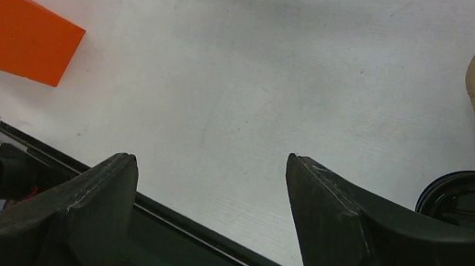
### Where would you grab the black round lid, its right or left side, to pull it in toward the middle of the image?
Left

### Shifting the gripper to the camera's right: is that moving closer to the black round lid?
Yes

